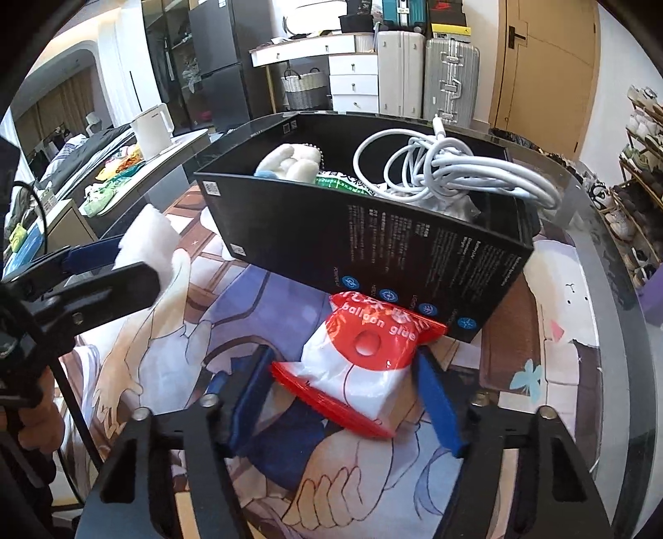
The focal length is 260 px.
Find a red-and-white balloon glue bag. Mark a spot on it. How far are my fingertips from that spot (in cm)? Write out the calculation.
Where the fingertips would meet: pixel (346, 359), depth ≈ 12.9 cm
Red-and-white balloon glue bag: pixel (365, 365), depth ≈ 10.0 cm
Ahead = object depth − fingertip depth = 10.0 − 12.9 = -2.9 cm
Right of the fingertips ≈ 0.7 cm
Down from the fingertips ≈ -0.6 cm
Distance = √(ahead² + right² + down²) = √((-2.9)² + 0.7² + (-0.6)²) = 3.0 cm
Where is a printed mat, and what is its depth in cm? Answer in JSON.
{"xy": [559, 353], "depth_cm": 11.3}
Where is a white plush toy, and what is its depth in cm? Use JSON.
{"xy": [289, 164], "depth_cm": 13.1}
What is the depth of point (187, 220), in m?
0.201
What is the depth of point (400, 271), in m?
0.109
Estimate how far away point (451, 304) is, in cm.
10.9
